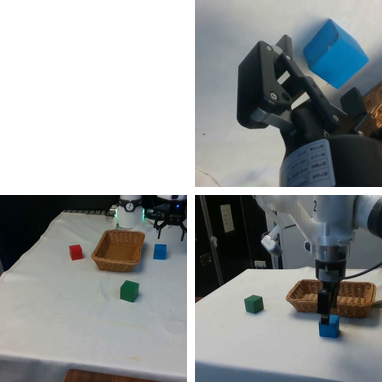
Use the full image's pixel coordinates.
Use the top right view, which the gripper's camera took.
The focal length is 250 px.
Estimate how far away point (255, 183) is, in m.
0.491
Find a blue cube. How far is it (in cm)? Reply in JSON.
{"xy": [336, 53], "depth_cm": 27.4}
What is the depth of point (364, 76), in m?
0.356
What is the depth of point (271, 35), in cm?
30.6
